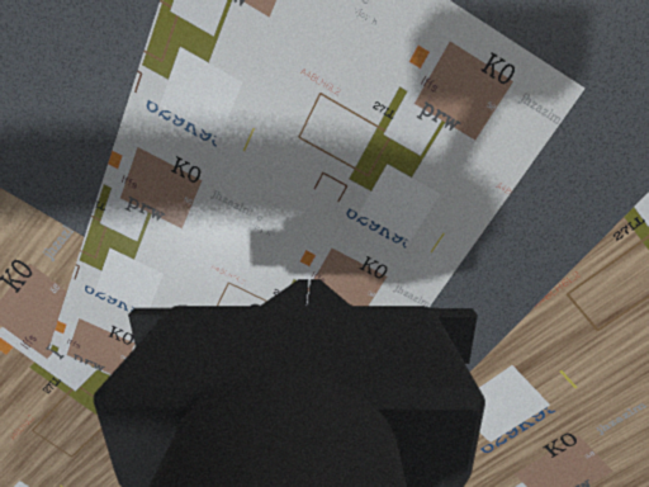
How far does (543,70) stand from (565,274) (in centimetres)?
11.8

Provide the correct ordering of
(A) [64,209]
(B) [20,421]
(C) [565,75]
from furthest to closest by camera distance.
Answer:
(B) [20,421]
(A) [64,209]
(C) [565,75]

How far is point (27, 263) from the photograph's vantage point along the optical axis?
8.16 inches

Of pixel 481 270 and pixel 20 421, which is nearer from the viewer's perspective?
pixel 481 270

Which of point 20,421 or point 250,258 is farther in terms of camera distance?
point 20,421

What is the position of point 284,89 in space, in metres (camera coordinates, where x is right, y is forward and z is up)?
(-0.021, 0.172, 0.082)

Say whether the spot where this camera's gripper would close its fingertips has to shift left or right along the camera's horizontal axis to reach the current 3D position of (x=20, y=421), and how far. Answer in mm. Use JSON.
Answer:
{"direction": "left", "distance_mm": 222}

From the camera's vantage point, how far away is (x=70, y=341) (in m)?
0.22

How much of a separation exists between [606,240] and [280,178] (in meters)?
0.20

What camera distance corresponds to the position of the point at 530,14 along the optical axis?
0.523 ft

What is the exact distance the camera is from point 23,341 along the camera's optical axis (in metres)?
0.23

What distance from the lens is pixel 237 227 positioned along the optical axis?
196 millimetres

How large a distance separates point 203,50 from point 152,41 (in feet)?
0.09

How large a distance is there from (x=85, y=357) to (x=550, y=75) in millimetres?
332

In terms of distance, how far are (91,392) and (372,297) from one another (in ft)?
0.70

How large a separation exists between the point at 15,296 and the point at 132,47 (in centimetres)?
17.7

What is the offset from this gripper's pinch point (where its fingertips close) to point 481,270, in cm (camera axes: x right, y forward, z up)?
(10.4, 2.9, 0.4)

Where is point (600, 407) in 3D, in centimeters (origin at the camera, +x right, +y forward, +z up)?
(19.2, 22.7, -11.5)

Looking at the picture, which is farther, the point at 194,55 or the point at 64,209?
the point at 64,209

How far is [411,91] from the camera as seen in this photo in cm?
17.1

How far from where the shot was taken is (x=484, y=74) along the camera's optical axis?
167 millimetres

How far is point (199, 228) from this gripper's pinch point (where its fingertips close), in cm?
7.8

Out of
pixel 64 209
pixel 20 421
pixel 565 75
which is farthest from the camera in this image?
pixel 20 421

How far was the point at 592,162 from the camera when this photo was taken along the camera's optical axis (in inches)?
7.05

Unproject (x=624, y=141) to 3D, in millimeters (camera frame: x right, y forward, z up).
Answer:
(161, 175, 55)

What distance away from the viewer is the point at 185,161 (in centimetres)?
18.5
